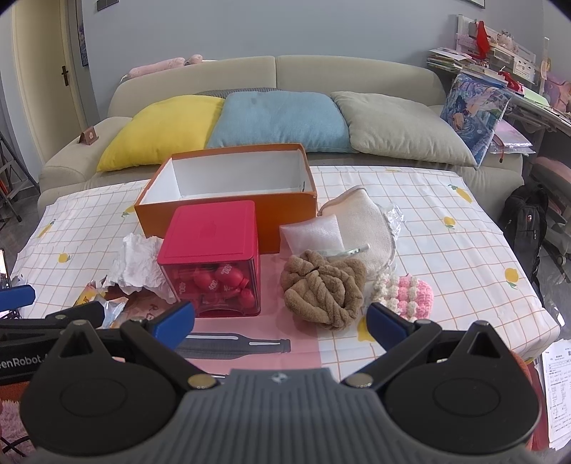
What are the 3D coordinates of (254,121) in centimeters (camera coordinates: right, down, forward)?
(-8.1, -34.7, 72.1)

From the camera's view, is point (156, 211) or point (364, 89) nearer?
point (156, 211)

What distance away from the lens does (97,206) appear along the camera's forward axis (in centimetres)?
60.6

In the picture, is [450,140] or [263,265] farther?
[450,140]

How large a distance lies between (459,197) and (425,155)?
0.177 metres

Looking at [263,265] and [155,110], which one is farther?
[155,110]

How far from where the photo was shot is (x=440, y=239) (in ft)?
1.552

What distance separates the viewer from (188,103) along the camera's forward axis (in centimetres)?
83.9

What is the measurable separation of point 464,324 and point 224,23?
1.643m

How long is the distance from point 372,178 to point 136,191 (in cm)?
62.5

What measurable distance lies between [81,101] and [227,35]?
219.2 cm

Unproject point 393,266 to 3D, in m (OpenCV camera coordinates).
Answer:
(0.187, 0.042, 0.421)

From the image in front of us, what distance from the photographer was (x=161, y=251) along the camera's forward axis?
30.3 cm

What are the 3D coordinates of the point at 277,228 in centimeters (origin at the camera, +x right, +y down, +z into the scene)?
(-0.8, -2.0, 42.2)

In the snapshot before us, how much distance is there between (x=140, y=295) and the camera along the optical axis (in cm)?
39.4

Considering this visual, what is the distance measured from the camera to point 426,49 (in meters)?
1.150

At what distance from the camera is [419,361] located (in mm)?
69

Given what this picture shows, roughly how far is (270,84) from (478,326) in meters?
1.369

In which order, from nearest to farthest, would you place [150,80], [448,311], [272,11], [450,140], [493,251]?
[448,311], [493,251], [450,140], [272,11], [150,80]

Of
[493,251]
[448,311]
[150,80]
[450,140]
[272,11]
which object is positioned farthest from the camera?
[150,80]

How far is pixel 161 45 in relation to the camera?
3.704ft

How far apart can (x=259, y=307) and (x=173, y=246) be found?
0.487 ft

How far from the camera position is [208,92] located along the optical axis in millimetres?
1066
